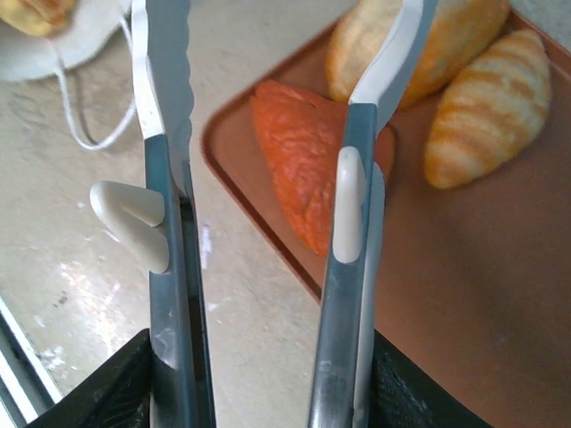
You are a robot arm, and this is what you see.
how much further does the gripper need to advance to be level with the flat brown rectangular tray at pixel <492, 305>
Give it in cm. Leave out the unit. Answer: 14.1
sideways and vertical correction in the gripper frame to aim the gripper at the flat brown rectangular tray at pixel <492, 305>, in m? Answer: right 0.164; down 0.108
